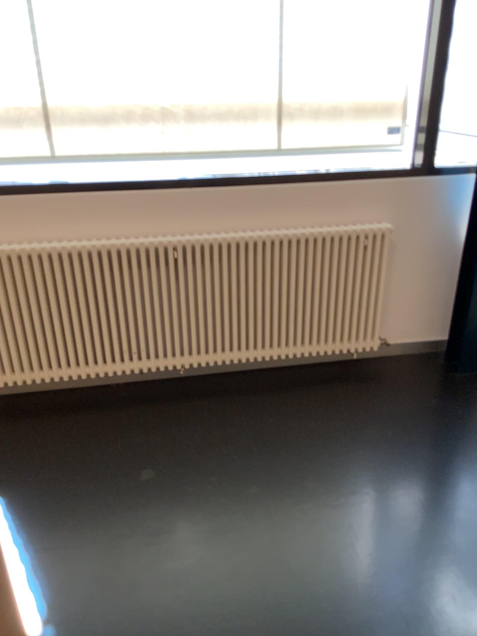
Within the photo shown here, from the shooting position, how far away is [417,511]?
2039mm

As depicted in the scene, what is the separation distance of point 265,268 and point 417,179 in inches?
37.1

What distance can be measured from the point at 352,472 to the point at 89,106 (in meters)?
2.10

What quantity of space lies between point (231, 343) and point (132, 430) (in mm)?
720

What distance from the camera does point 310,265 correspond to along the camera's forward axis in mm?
2807

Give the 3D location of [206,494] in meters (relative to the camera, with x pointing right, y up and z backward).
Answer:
(-0.13, -0.76, -2.15)

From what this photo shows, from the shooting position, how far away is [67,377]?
2.81 m

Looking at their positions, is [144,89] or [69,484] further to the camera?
[144,89]

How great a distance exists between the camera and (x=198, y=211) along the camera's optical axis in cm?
267

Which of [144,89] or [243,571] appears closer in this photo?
[243,571]

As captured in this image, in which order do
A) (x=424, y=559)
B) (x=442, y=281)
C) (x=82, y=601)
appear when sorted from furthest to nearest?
(x=442, y=281) > (x=424, y=559) > (x=82, y=601)

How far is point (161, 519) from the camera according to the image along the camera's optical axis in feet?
6.68

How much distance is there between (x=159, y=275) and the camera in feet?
8.97

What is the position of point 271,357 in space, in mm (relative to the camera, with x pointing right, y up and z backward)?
(191, -268, -2984)

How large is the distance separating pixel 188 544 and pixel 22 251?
1527 mm

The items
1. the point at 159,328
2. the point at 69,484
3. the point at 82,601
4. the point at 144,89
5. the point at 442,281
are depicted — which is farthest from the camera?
the point at 442,281

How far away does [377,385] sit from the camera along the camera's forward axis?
294cm

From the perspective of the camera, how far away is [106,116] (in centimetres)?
256

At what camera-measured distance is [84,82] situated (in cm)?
246

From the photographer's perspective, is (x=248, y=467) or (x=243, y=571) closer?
(x=243, y=571)

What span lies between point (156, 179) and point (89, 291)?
661mm

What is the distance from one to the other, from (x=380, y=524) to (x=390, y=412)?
2.62 ft

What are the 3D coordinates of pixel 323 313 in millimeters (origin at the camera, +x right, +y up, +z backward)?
(482, -11, -2928)
